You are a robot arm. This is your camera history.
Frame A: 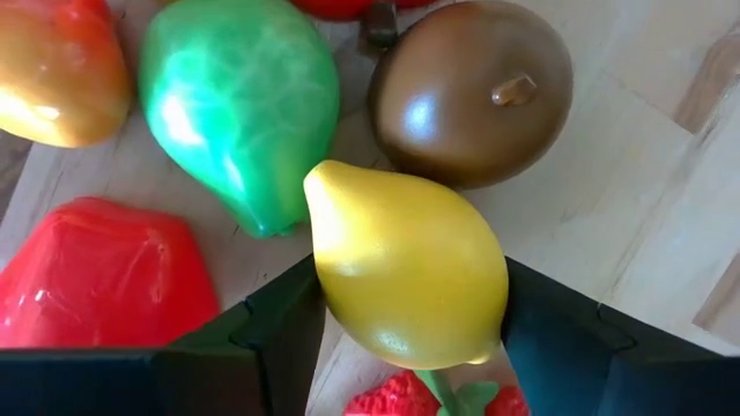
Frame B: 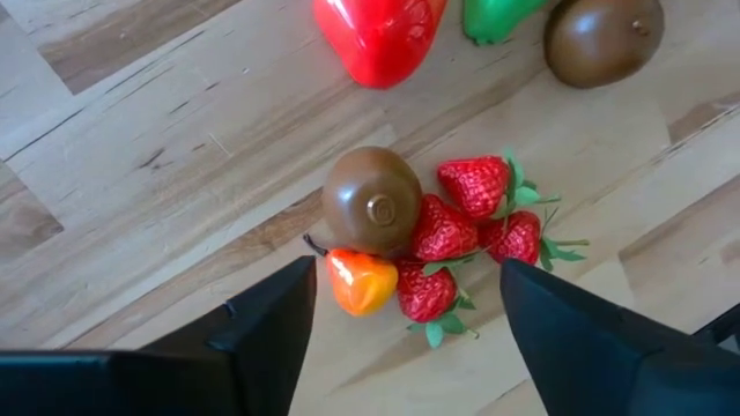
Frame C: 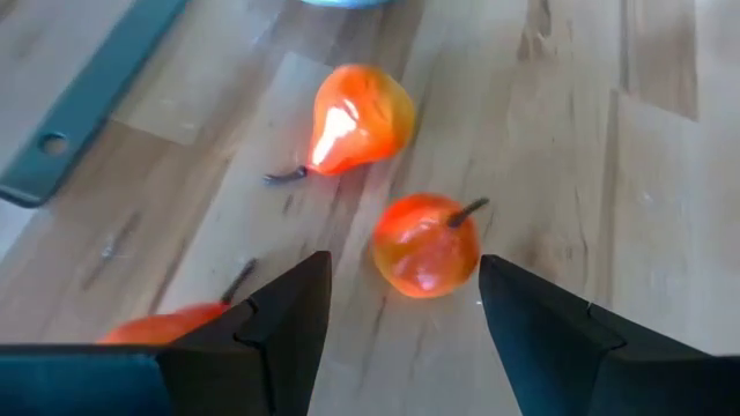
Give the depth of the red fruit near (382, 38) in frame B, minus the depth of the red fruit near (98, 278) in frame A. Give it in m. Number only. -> 0.066
